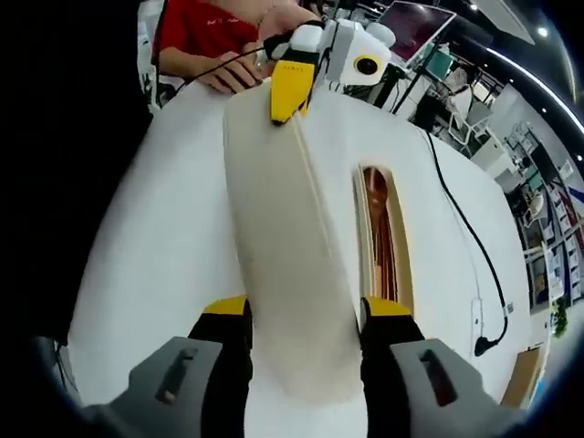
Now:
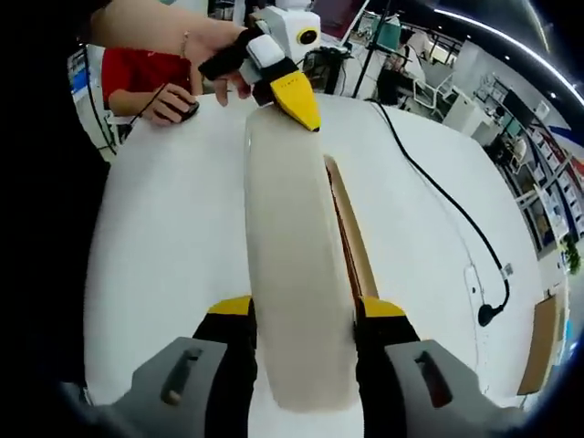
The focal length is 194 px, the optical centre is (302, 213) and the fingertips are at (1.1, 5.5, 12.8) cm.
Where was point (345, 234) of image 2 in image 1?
[392, 249]
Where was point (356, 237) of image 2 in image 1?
[402, 256]
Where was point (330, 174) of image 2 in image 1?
[384, 185]
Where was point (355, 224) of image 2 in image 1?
[403, 241]
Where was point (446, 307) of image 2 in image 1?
[452, 332]
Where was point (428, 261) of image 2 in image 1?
[447, 286]
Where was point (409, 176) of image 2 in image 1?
[443, 203]
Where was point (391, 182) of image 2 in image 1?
[429, 205]
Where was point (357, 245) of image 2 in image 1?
[402, 265]
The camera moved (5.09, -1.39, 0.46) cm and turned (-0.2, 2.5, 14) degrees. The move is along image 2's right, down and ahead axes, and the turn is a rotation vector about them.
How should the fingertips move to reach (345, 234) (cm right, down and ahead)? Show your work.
In image 1: (392, 249)
Lens distortion: too large to triangulate
Estimated depth ≈ 20.1 cm
Right of the camera = (x - centre x) × depth / focal length = (345 - 302) × 20.1 / 194 = 4.5 cm
Down from the camera = (y - centre y) × depth / focal length = (234 - 213) × 20.1 / 194 = 2.2 cm
From the fingertips = (right, down, depth) - fingertips = (4.5, 2.2, 20.1) - (1.1, 5.5, 12.8) = (3.4, -3.3, 7.3) cm
Between the fingers? no
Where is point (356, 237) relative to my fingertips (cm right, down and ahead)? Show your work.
In image 1: (402, 256)
Lens distortion: too large to triangulate
Estimated depth ≈ 19.1 cm
Right of the camera ≈ 5.5 cm
Down from the camera ≈ 2.5 cm
From the fingertips = (right, down, depth) - fingertips = (5.5, 2.5, 19.1) - (1.1, 5.5, 12.8) = (4.4, -3.0, 6.3) cm
Between the fingers? no
